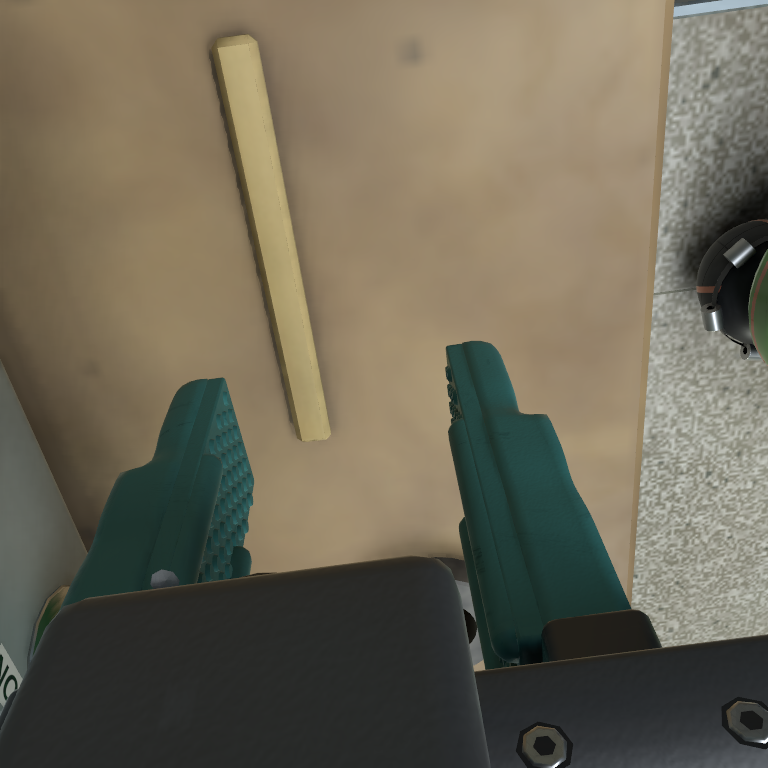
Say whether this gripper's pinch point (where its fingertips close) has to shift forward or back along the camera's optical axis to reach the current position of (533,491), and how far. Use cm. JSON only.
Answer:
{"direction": "back", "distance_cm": 5.1}

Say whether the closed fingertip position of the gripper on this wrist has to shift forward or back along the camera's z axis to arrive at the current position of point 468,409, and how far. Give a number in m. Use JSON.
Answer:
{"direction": "back", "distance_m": 0.030}

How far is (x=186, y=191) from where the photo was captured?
0.708ft

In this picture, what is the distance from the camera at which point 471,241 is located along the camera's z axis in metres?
0.228

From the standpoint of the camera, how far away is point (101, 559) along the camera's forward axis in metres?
0.107

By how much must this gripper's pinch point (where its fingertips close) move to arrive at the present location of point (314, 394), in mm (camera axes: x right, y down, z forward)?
(-15, -3, 88)

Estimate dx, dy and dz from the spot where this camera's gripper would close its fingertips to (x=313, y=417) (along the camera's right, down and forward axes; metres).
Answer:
(-0.016, 0.005, 0.093)

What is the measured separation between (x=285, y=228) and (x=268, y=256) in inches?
0.40

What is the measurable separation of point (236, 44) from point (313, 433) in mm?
124

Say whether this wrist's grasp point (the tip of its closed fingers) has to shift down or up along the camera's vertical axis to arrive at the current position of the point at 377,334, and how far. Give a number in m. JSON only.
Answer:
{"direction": "up", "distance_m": 0.023}

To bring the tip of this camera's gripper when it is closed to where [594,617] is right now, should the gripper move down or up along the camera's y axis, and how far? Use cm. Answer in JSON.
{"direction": "down", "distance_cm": 2.0}

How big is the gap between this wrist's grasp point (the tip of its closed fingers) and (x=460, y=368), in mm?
30

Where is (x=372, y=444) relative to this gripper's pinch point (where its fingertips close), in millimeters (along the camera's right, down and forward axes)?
(4, 15, 107)

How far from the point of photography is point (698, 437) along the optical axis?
1.329 m

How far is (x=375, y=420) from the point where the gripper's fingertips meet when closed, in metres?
0.102

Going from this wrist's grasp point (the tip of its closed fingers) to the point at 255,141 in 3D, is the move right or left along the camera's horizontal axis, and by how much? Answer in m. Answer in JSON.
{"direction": "left", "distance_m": 0.027}

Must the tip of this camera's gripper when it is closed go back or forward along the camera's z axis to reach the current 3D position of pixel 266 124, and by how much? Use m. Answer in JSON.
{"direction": "forward", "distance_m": 0.044}

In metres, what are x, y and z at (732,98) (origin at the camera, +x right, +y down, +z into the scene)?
(0.487, -0.399, 1.029)

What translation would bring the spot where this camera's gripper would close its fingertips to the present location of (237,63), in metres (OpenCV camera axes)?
(-0.030, -0.091, 0.035)
